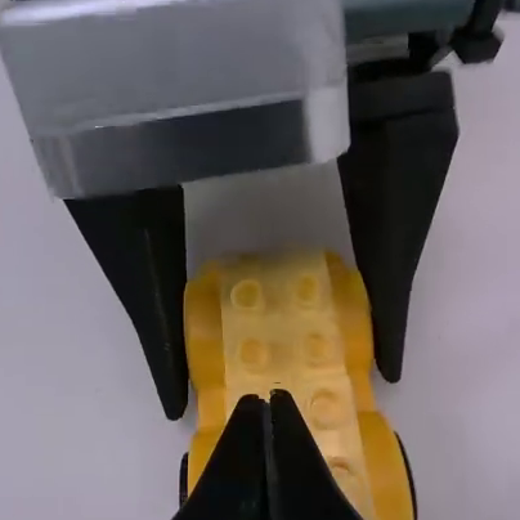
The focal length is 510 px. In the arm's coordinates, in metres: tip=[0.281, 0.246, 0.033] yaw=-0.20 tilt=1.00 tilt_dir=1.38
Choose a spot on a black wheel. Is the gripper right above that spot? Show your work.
Black wheel: at (412, 496)
Where the gripper would land: (269, 467)
Error right in the picture ~ 0.037 m
Error up in the picture ~ -0.010 m
Picture right, in the arm's axes = (cos(yaw), sin(yaw)) = (cos(-0.20), sin(-0.20)) = (0.980, -0.199)
Picture up, in the arm's axes = (-sin(yaw), cos(yaw)) = (0.199, 0.980)
Move = error right * picture right + error up * picture up = 0.037 * (0.980, -0.199) + (-0.010) * (0.199, 0.980) = (0.034, -0.017) m
New position = tip + move = (0.281, 0.246) + (0.034, -0.017) = (0.315, 0.229) m
Length of the move = sqrt(0.034**2 + (-0.017)**2) = 0.038 m
Lined up (within 0.02 m)? 0.038 >= 0.02, so no
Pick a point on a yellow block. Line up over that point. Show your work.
Yellow block: at (273, 322)
Where the gripper would land: (269, 467)
Error right in the picture ~ 0.002 m
Error up in the picture ~ 0.032 m
Picture right, in the arm's axes = (cos(yaw), sin(yaw)) = (cos(-0.20), sin(-0.20)) = (0.980, -0.199)
Picture up, in the arm's axes = (-sin(yaw), cos(yaw)) = (0.199, 0.980)
Move = error right * picture right + error up * picture up = 0.002 * (0.980, -0.199) + 0.032 * (0.199, 0.980) = (0.008, 0.031) m
New position = tip + move = (0.281, 0.246) + (0.008, 0.031) = (0.289, 0.277) m
Length of the move = sqrt(0.008**2 + 0.031**2) = 0.032 m
Already lined up (within 0.02 m)? 0.032 >= 0.02, so no
